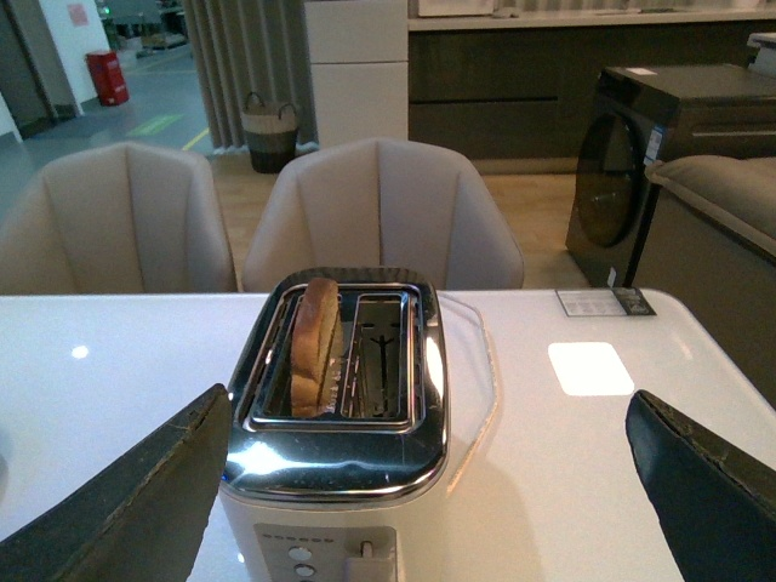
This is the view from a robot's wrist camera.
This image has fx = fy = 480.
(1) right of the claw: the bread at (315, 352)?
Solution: nope
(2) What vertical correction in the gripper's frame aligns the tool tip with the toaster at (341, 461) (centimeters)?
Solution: It's 16 centimeters down in the gripper's frame.
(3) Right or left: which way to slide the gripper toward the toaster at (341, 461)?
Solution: Left, as far as I can tell.
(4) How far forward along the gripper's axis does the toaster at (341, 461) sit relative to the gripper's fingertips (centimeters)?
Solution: Around 12 centimeters to go.
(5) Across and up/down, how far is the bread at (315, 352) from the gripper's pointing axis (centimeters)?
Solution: Move 6 centimeters left and 13 centimeters down.
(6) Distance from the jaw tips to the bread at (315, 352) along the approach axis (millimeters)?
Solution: 189 millimeters from the fingertips.
